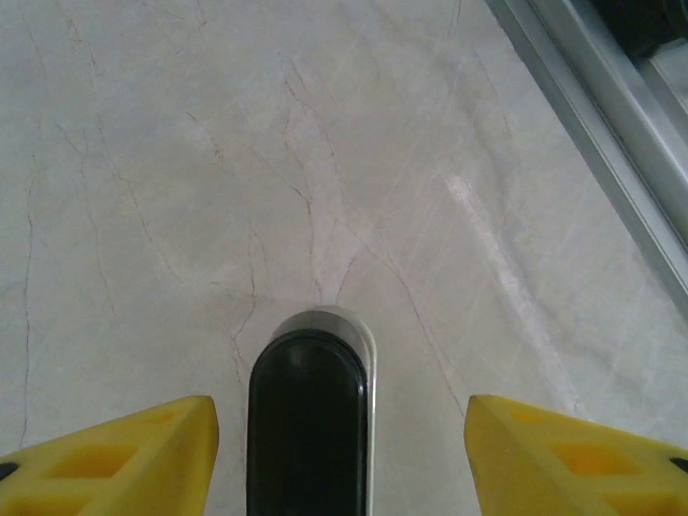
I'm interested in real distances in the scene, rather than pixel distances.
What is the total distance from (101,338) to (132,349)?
14 mm

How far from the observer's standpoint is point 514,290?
0.165 meters

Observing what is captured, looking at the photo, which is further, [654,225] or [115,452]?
[654,225]

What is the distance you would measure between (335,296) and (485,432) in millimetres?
91

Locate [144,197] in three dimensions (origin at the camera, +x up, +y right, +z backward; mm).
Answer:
(26, -81, -176)

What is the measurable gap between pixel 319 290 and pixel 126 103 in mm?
120

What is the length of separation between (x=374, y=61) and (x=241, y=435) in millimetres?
165

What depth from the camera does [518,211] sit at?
0.171 metres

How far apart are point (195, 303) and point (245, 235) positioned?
0.109 ft

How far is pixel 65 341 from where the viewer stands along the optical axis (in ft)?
0.536

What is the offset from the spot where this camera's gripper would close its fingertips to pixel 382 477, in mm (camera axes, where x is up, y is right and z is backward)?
(-44, 15, -58)

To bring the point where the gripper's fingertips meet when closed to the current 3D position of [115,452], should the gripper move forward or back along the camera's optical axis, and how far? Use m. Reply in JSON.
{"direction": "back", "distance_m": 0.023}

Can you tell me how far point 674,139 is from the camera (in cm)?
17.6

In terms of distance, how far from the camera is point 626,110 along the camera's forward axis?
0.179m

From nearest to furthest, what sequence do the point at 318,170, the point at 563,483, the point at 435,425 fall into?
the point at 563,483 < the point at 435,425 < the point at 318,170

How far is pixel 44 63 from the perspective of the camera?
0.191 metres

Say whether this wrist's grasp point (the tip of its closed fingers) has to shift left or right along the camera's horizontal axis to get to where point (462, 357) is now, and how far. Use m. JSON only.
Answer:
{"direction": "right", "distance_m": 0.047}

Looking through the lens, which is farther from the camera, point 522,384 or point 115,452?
point 522,384

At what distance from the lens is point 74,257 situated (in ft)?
0.560

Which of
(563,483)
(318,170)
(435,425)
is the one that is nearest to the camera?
(563,483)

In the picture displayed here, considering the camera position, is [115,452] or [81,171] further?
[81,171]

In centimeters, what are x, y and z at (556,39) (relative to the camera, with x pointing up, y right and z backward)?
(10.0, 9.9, -18.9)

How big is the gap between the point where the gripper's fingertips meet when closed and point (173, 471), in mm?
36

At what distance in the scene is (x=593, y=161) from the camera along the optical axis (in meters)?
0.175

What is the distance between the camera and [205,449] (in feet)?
0.282

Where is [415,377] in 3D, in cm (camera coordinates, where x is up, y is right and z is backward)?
(-4.4, 2.9, -15.8)
